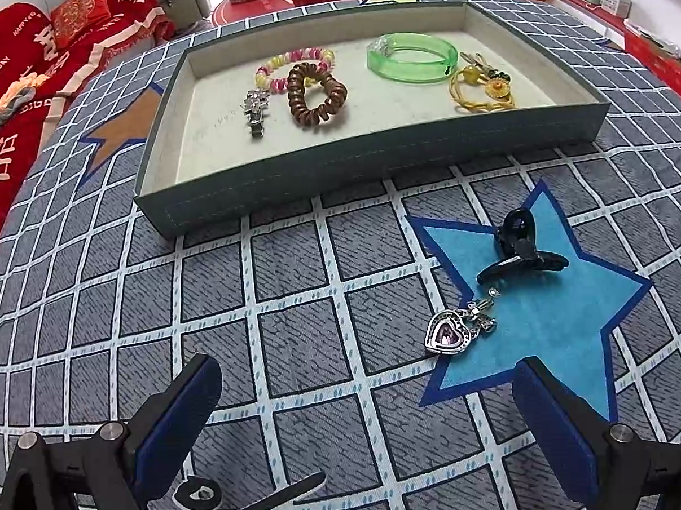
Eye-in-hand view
Let's figure out how wide the silver heart pendant located at 450,336 is.
[A] 0.7 inches
[B] 1.6 inches
[C] 3.4 inches
[A] 0.7 inches

Which sits in front relative to the camera, the shallow cream-lined tray located at 390,132 or the silver heart pendant located at 450,336?
[A] the shallow cream-lined tray
[B] the silver heart pendant
[B] the silver heart pendant

